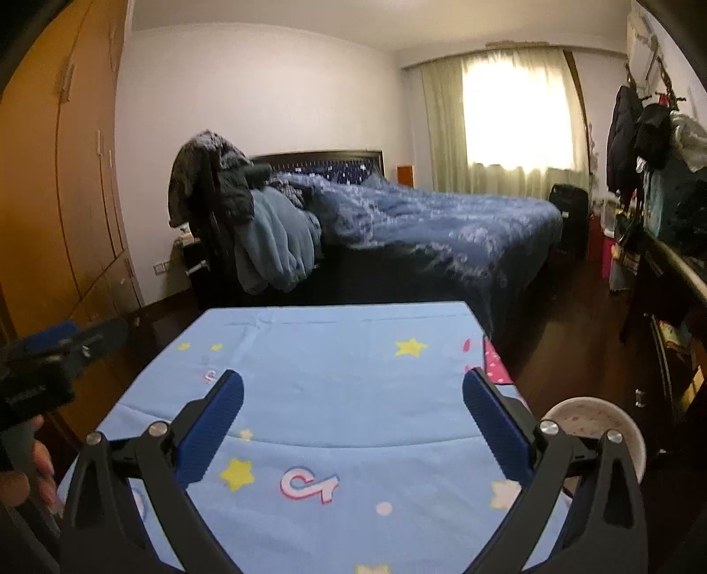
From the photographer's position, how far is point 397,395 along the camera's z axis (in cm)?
30.8

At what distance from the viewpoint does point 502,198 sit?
171.4 centimetres

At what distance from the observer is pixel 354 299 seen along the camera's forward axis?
1.041m

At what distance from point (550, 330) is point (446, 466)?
1.382m

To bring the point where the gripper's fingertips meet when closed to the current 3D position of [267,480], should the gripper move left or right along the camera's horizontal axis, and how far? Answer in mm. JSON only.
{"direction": "left", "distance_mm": 84}

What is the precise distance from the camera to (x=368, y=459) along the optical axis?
0.749 feet

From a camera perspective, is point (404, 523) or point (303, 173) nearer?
point (404, 523)

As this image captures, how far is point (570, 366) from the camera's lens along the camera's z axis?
90.8 cm

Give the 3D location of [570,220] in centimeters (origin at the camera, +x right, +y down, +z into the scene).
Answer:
(213.7, -72.9, 198.8)

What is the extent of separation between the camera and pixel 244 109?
1921 mm

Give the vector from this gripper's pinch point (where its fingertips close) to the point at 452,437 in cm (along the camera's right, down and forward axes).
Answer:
(10.0, 11.2, 11.0)

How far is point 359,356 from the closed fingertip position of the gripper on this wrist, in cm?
26.7

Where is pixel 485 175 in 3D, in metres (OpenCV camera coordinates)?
(1.606, -1.450, 2.832)

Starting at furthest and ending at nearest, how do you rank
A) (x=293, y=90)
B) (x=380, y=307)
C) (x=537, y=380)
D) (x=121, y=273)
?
(x=293, y=90) → (x=121, y=273) → (x=537, y=380) → (x=380, y=307)

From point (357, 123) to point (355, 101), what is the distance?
0.988ft

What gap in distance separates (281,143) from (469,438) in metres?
2.713

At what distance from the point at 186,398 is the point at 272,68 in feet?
9.659

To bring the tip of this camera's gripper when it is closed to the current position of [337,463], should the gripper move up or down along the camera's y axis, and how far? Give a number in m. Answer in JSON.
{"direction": "down", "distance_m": 0.128}

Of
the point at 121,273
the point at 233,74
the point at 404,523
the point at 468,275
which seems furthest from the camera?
the point at 233,74

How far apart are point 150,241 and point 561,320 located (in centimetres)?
295.6

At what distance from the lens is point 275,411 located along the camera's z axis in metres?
0.295

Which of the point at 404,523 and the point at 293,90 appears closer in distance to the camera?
the point at 404,523

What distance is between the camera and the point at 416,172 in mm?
3502

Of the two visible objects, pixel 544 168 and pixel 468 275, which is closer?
pixel 468 275

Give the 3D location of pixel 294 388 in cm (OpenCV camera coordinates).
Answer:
(-7.8, 12.4, 33.4)

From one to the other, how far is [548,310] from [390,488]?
164.8 cm

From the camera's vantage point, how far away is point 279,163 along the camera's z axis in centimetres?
226.0
